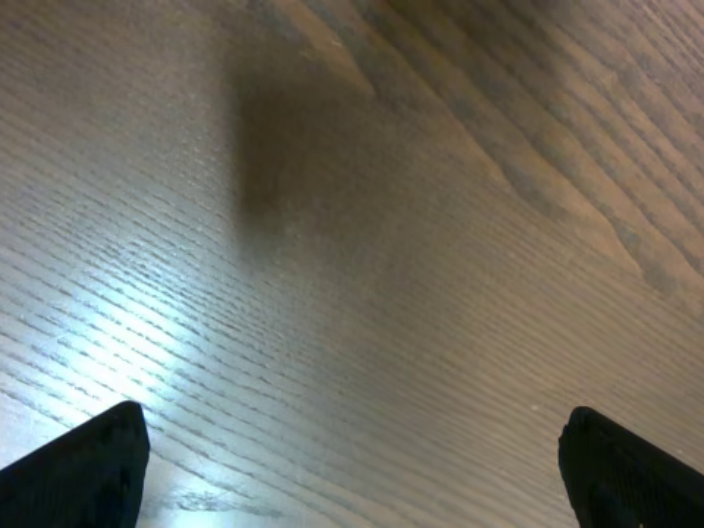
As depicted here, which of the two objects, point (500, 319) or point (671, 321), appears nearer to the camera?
point (500, 319)

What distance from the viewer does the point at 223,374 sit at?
20.5 cm

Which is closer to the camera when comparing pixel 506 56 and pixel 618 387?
pixel 506 56

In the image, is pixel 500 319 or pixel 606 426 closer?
pixel 606 426

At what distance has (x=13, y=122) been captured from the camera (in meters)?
0.172

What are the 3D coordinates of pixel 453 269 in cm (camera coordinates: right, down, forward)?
(4.6, 0.2, 21.6)

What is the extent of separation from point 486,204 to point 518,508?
0.163m

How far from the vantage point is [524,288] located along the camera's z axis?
225 mm

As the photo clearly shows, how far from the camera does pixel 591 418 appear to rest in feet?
0.279

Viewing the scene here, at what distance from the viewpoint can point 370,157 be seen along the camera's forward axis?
0.200 metres

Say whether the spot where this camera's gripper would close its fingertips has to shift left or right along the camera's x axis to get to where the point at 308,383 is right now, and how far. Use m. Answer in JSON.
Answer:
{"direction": "left", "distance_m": 0.019}

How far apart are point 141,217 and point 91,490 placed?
0.128 metres

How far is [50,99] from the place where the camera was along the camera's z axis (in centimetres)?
17.3

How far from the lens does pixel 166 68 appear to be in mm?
179

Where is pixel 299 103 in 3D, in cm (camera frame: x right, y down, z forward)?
(-2.1, -6.4, 19.0)

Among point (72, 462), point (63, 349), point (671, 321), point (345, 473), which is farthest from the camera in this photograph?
point (671, 321)

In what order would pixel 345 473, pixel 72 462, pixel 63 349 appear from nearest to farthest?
pixel 72 462, pixel 63 349, pixel 345 473

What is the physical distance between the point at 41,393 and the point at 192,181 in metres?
0.106

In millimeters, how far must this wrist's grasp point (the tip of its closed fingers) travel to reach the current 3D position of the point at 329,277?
115

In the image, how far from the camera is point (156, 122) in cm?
18.2

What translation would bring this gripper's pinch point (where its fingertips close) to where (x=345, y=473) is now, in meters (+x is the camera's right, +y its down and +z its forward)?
(-0.003, 0.065, 0.130)

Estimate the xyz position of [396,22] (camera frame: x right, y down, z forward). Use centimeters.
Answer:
(1.8, -9.8, 19.2)

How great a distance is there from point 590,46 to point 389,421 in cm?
19.4

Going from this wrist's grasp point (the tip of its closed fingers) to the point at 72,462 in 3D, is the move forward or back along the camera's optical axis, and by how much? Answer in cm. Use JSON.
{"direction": "back", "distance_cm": 2.3}

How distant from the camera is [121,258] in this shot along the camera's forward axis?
0.618 feet

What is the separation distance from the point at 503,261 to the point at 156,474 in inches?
7.18
